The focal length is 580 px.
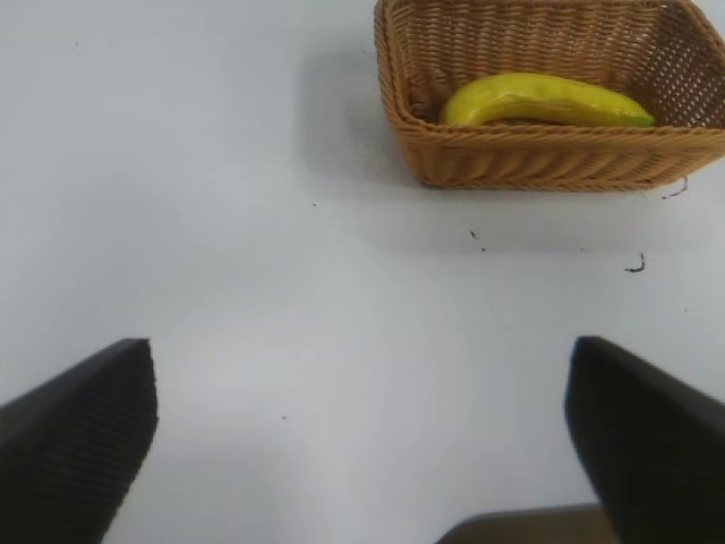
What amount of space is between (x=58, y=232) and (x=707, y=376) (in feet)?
1.308

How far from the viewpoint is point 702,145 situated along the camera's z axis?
35.3 centimetres

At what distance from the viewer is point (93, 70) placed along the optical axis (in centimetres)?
46.4

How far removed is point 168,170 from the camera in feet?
1.334

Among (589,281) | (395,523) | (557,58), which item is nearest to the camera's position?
(395,523)

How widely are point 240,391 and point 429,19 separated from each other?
0.994 feet

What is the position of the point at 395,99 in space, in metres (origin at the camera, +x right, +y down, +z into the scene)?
(0.016, -0.094, 0.349)

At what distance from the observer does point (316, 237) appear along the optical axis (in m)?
0.380

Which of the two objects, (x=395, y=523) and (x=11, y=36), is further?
(x=11, y=36)

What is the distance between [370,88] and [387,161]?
0.277 ft

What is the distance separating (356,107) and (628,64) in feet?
0.714

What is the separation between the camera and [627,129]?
0.338 metres

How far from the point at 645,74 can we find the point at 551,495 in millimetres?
334

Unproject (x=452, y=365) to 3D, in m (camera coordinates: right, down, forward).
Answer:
(0.047, 0.061, 0.331)

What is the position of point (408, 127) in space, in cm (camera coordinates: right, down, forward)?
(2.2, -7.4, 33.5)

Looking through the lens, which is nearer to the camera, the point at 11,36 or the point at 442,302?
the point at 442,302

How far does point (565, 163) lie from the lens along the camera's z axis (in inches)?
14.62

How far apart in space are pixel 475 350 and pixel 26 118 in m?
0.358

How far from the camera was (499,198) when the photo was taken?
408mm

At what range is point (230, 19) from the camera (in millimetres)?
514

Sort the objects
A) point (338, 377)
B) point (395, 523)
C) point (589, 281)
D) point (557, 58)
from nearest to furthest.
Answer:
1. point (395, 523)
2. point (338, 377)
3. point (589, 281)
4. point (557, 58)

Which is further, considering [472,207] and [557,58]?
[557,58]

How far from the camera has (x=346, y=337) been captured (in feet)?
1.107
